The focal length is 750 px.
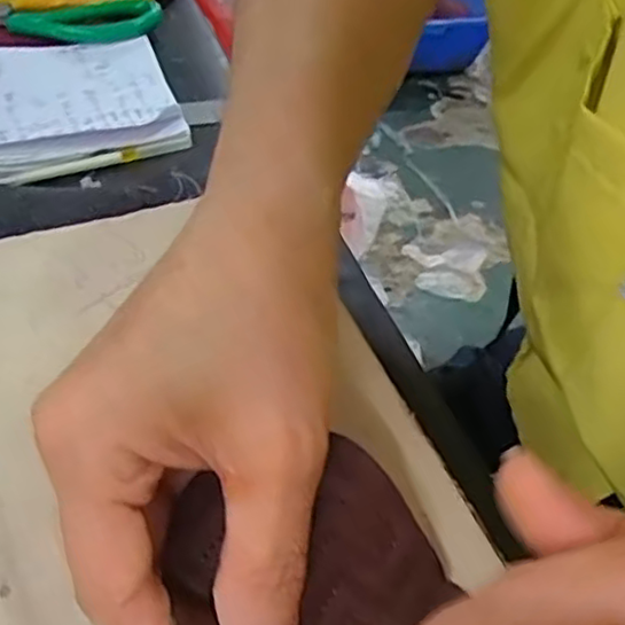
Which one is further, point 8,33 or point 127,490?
point 8,33

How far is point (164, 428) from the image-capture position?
16.7cm

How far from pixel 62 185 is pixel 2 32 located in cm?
18.4

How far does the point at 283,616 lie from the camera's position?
0.571ft

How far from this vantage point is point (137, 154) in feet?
1.40

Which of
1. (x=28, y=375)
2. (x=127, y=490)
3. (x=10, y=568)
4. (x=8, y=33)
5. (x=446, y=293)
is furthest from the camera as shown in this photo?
(x=446, y=293)

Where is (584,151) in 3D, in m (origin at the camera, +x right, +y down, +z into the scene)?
(0.085, -0.049, 0.246)

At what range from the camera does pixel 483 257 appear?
64.22 inches

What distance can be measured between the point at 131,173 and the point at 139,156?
0.02 meters

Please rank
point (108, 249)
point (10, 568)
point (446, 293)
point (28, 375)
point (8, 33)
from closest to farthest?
point (10, 568) < point (28, 375) < point (108, 249) < point (8, 33) < point (446, 293)

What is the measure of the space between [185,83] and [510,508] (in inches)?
15.86

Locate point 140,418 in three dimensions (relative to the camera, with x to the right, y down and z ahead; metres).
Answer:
(-0.038, 0.023, 0.164)

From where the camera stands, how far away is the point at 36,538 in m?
0.21

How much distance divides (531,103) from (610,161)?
0.332 ft

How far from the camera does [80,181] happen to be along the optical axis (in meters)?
0.41

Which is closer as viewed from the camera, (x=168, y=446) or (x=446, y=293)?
(x=168, y=446)

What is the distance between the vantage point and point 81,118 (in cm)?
44.9

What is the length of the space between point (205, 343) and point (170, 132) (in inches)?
11.75

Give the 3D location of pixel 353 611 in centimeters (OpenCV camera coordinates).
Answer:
(1.1, 7.8, 19.1)

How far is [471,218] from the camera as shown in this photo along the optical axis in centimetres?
176.7

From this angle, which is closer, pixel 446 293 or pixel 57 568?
pixel 57 568

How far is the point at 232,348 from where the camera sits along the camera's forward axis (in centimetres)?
17.1

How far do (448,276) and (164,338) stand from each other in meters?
1.44
